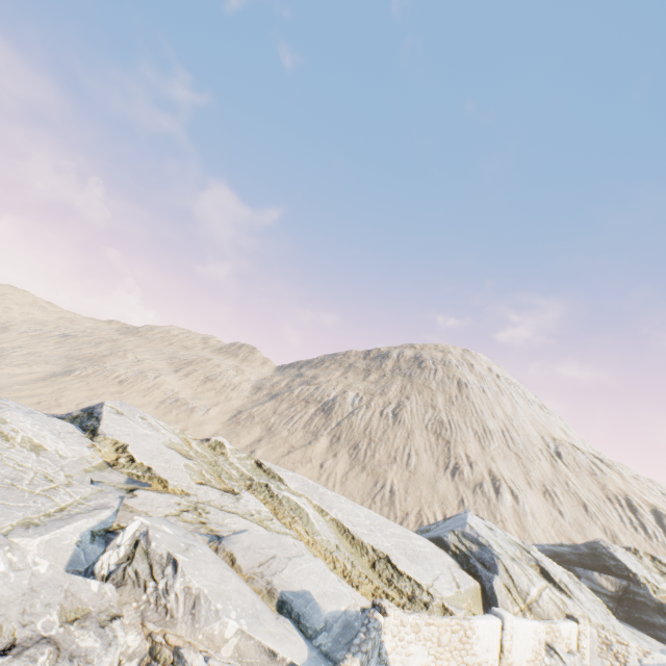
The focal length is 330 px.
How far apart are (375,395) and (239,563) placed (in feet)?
210

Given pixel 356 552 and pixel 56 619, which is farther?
pixel 356 552

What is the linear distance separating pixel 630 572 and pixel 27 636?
3763 cm

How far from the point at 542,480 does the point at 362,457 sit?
95.8 ft

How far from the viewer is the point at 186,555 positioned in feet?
24.6

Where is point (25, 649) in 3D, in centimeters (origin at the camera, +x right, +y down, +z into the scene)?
(-436, 450, 473)

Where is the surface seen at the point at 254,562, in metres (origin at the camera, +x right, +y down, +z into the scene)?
(-2.28, 6.66, 9.66)

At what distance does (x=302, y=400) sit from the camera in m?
72.1

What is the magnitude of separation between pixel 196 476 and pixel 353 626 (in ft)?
26.9

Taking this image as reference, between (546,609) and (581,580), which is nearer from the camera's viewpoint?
(546,609)

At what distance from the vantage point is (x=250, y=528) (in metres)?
12.7

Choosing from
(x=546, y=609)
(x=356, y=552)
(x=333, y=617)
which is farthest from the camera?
(x=546, y=609)

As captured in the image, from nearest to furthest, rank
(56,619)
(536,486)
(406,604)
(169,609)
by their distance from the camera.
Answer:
(56,619) → (169,609) → (406,604) → (536,486)

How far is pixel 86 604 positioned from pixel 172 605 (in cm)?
151

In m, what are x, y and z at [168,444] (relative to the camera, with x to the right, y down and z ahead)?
(-7.48, 5.07, 15.09)

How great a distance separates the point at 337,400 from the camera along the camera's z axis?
68875mm

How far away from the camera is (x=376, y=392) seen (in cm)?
7338

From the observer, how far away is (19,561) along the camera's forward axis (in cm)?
544

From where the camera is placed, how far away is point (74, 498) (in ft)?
32.4

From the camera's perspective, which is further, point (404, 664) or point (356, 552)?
point (356, 552)

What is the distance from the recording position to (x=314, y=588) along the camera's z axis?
9.63m

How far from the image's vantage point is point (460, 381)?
77250mm

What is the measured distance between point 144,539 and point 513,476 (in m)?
58.9
